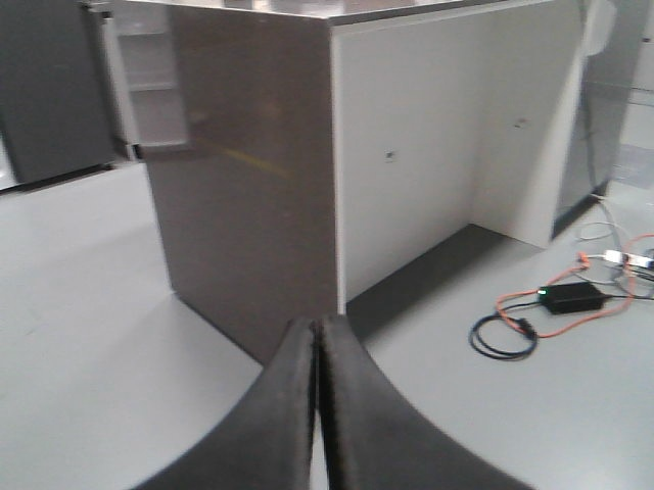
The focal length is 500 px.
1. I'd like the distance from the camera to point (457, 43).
5.2 feet
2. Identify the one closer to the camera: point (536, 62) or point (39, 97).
Point (536, 62)
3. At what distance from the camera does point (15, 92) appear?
7.6 feet
